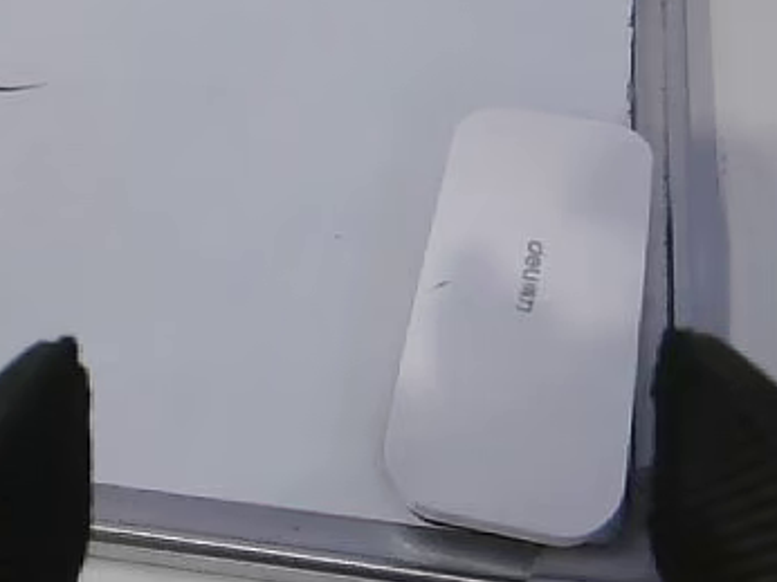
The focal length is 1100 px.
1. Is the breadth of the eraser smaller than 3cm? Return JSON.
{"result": false}
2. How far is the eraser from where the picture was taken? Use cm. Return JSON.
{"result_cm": 30.5}
